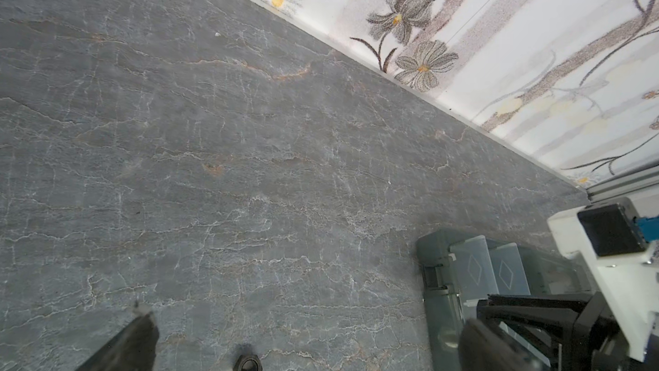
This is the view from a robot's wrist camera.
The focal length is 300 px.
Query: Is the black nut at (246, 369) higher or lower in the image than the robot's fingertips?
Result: lower
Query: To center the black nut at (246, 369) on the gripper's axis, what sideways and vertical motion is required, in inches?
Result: left by 1.9, down by 6.9
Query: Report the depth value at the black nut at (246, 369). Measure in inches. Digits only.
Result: 10.0
